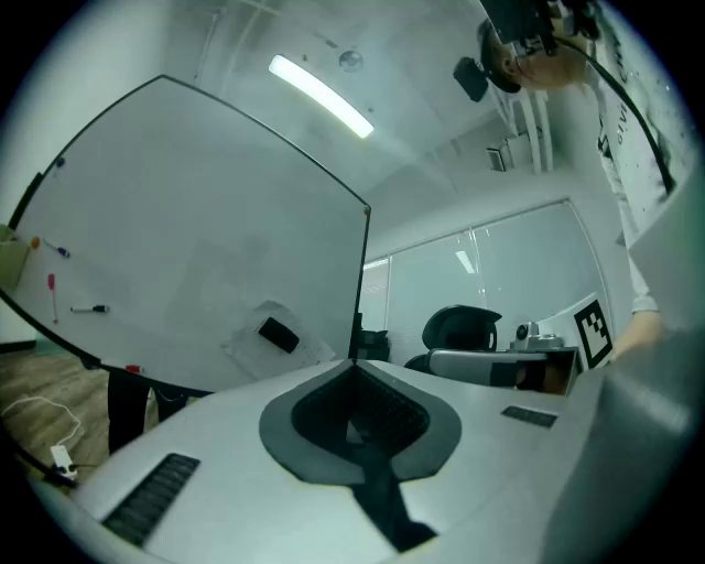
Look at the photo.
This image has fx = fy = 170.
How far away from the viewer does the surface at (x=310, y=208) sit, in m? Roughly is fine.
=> roughly 0.62m
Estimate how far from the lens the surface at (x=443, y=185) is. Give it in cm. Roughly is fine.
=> roughly 212cm
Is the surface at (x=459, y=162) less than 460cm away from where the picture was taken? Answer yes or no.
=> yes
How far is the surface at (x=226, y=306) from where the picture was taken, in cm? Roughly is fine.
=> roughly 38cm
